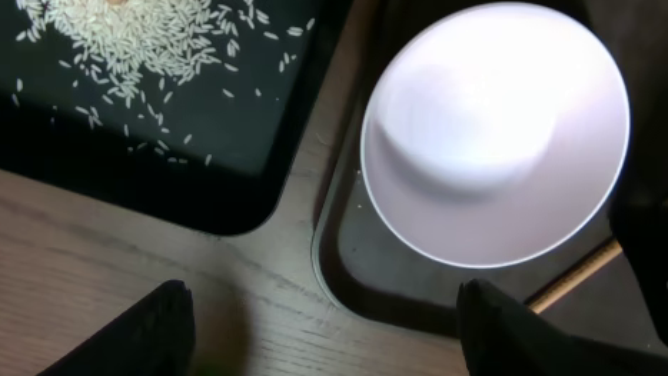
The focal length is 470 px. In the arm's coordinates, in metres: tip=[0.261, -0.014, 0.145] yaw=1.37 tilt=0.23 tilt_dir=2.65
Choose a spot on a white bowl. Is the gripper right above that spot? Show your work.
White bowl: at (495, 136)
Spot straight below the gripper: (302, 140)
Gap right in the image ≈ 0.101 m
Gap up in the image ≈ 0.000 m
Image right, in the arm's axes = (cos(yaw), sin(yaw)) = (cos(1.37), sin(1.37)) = (0.199, 0.980)
Image up, in the arm's axes = (-sin(yaw), cos(yaw)) = (-0.980, 0.199)
Move = gap right × image right + gap up × image up = 0.101 × (0.199, 0.980) + 0.000 × (-0.980, 0.199) = (0.020, 0.099) m
New position = tip + move = (0.261, -0.014) + (0.020, 0.099) = (0.281, 0.085) m
Distance to move = √(0.020² + 0.099²) = 0.101 m
Lined up (within 0.02 m)? 0.101 ≥ 0.02, so no
